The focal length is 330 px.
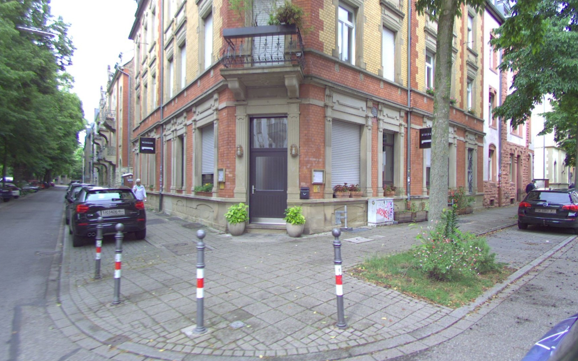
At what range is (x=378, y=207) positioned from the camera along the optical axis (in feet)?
36.3

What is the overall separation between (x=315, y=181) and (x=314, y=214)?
2.90 ft

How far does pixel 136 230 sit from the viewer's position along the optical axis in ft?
30.0

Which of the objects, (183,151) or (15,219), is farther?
(15,219)

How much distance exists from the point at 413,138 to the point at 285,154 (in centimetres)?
624

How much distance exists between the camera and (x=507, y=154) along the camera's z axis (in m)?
22.0

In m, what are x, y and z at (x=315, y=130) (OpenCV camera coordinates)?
(0.76, -1.39, 9.54)

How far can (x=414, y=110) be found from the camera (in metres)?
13.3

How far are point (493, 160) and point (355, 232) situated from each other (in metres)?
16.6

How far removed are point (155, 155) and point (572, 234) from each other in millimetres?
17374

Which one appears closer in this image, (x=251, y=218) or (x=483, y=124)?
(x=251, y=218)

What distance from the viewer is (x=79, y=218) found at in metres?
8.00

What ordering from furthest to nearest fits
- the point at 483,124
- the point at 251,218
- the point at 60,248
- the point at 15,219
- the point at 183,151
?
the point at 483,124 > the point at 15,219 > the point at 183,151 > the point at 251,218 > the point at 60,248

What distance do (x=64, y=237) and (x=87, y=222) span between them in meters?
2.45

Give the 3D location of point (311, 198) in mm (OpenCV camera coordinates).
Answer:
(635, 496, 9323)

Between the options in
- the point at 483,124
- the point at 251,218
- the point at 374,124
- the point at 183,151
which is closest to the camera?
the point at 251,218

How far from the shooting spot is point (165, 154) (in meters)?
15.8

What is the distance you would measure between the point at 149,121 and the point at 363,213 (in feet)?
43.7

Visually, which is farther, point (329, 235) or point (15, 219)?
point (15, 219)

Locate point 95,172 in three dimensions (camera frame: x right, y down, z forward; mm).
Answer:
(-32893, -1241, 55296)

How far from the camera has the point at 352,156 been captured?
1114cm

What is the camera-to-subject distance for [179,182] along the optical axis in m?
14.3

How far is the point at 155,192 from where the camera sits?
654 inches
